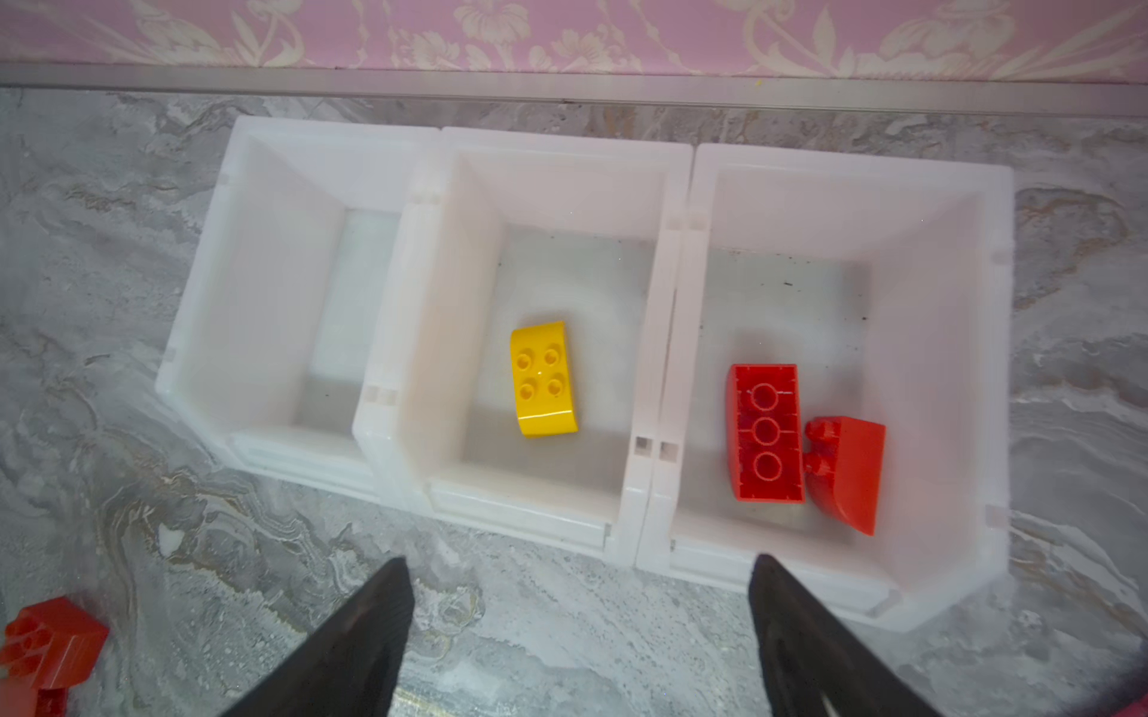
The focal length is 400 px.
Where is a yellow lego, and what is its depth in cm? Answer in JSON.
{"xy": [544, 392], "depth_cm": 22.5}
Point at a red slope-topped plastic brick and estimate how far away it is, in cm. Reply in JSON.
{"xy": [763, 407], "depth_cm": 21.0}
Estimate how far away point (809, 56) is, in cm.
25.9
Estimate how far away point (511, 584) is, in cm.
23.4
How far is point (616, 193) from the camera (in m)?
0.206
